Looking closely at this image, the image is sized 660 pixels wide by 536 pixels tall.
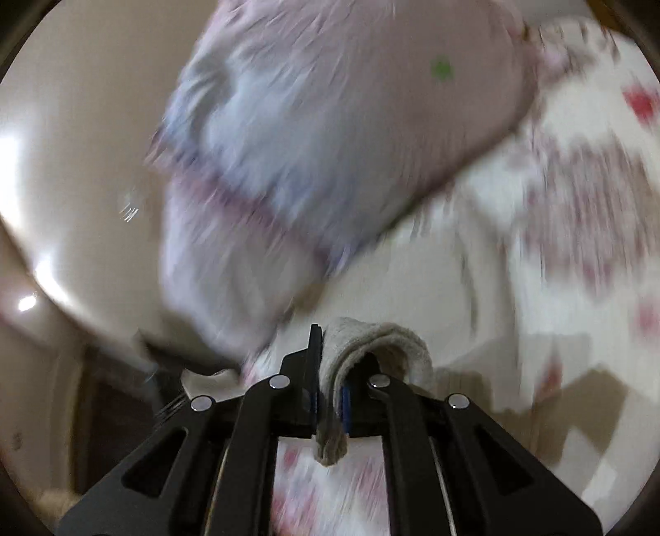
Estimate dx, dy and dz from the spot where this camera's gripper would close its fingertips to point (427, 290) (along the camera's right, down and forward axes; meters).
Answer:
(0.087, -0.017, 0.091)

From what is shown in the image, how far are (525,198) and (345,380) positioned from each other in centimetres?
19.3

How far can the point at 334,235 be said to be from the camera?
333 millimetres

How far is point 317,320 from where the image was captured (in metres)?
0.385

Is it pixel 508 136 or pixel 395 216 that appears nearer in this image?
pixel 508 136

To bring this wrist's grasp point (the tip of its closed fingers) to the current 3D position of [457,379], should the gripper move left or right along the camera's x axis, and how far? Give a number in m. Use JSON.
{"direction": "right", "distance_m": 0.092}

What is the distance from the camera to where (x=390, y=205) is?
0.277 metres

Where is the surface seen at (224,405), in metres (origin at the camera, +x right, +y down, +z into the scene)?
(-0.035, 0.045, 0.070)

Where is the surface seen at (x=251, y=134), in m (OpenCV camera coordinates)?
(-0.079, -0.135, 0.222)

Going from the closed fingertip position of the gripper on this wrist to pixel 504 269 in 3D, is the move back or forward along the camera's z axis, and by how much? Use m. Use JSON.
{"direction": "forward", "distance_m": 0.028}

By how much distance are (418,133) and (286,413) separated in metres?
0.235

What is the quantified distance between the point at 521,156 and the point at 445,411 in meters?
0.224

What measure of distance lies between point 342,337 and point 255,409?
0.041m

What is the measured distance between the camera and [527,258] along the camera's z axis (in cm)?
14.2

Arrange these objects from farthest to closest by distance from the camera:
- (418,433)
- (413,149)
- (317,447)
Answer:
1. (413,149)
2. (317,447)
3. (418,433)

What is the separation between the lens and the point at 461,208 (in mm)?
216

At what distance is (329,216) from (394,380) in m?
0.248

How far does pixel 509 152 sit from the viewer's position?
0.588 ft

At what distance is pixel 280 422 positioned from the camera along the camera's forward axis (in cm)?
6.7

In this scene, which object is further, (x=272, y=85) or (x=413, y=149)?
(x=413, y=149)

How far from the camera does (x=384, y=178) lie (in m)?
0.248

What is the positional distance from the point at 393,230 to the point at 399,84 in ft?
0.561

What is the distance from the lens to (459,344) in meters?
0.169

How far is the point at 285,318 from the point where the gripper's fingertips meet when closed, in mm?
350

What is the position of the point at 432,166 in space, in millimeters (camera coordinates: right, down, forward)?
(103, -104, 229)

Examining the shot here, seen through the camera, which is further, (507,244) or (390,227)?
(390,227)

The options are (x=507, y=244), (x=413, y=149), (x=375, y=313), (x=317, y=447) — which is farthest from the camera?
(x=375, y=313)
